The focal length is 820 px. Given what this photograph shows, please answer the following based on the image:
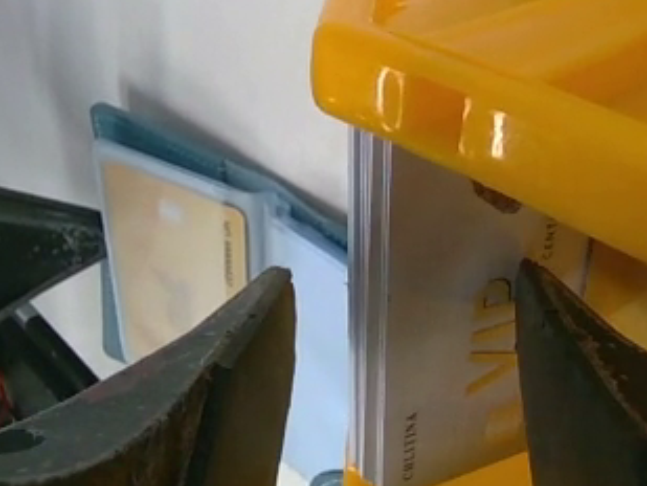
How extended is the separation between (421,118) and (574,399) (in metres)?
0.037

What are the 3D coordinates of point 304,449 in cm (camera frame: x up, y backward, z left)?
(-6.6, -27.2, 0.5)

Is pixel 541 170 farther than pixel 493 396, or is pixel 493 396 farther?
pixel 493 396

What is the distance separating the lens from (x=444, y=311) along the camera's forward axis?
130 millimetres

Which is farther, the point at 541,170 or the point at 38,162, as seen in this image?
the point at 38,162

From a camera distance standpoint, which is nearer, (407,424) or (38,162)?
(407,424)

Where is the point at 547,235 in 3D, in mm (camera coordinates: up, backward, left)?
(1, -134, -37)

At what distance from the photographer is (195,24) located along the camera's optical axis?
0.237 meters

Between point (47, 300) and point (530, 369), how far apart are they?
336mm

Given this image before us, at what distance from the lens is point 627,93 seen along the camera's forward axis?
9.5 centimetres

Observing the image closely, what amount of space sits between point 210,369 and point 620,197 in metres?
0.051

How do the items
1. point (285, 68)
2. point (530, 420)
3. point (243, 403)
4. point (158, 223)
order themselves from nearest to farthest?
1. point (243, 403)
2. point (530, 420)
3. point (285, 68)
4. point (158, 223)

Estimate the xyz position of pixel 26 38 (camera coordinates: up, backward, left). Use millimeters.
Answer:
(77, -319, 111)

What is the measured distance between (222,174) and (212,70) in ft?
0.112

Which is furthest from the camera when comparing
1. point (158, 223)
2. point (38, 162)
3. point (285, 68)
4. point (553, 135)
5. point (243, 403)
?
point (38, 162)

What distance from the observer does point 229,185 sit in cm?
22.3

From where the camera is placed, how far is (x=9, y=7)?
12.53 inches

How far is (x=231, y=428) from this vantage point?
0.318ft

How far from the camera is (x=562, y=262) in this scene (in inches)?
5.48

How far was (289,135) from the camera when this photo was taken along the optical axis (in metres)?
0.227

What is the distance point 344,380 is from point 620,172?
0.170 metres

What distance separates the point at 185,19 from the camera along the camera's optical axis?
24.0 cm

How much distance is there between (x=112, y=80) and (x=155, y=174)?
7.0 cm
